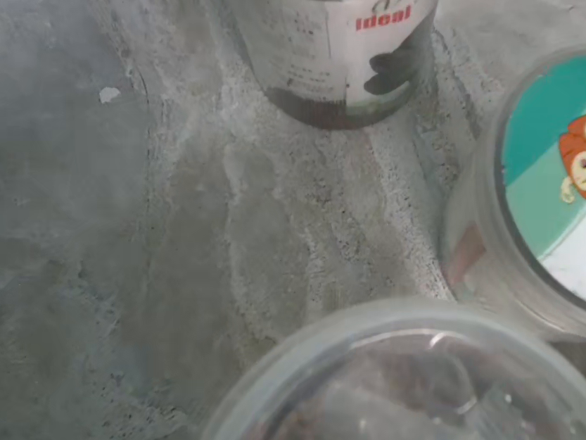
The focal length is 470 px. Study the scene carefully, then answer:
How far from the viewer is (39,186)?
0.24 meters

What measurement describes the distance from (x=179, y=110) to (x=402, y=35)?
4.50 inches

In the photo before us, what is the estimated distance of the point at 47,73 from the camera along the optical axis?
25.3 cm

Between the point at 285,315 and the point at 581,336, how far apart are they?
0.388 feet

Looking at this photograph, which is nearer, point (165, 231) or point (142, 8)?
point (165, 231)

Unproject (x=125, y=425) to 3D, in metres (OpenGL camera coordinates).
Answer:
(-0.059, -0.072, -0.207)

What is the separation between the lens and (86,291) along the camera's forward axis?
223mm

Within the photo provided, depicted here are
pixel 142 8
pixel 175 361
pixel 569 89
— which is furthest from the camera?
pixel 142 8

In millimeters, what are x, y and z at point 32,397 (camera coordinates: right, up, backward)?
(-93, -62, -215)

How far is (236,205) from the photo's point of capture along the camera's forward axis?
8.77 inches

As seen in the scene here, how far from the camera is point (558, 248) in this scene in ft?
0.38

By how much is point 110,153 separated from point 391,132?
12.4 cm

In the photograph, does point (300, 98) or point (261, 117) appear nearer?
point (300, 98)

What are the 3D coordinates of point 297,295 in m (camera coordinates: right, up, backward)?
(0.004, -0.030, -0.208)

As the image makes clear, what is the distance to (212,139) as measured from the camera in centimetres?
23.3

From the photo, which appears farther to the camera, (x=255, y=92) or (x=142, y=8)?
(x=142, y=8)

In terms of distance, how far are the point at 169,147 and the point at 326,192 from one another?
0.237 ft

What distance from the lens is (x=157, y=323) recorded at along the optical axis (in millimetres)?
215

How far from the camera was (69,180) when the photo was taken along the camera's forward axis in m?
0.24

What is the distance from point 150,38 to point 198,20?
0.077ft

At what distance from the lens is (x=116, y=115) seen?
0.24m

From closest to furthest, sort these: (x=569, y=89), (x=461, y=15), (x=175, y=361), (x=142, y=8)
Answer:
(x=569, y=89)
(x=175, y=361)
(x=461, y=15)
(x=142, y=8)

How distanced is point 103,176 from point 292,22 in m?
0.11
